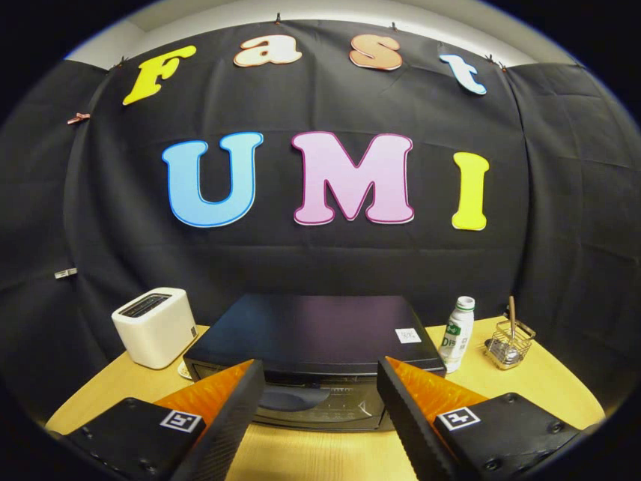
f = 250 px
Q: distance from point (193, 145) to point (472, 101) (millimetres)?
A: It comes to 1005 millimetres.
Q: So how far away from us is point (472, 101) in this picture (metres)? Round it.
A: Around 0.65 metres.
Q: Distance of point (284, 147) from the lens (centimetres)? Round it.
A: Roughly 66 centimetres from the viewpoint.
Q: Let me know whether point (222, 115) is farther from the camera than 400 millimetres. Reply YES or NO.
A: YES
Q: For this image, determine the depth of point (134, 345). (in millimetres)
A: Its depth is about 371 millimetres.
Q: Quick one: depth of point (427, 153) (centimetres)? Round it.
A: Estimated at 68 centimetres.
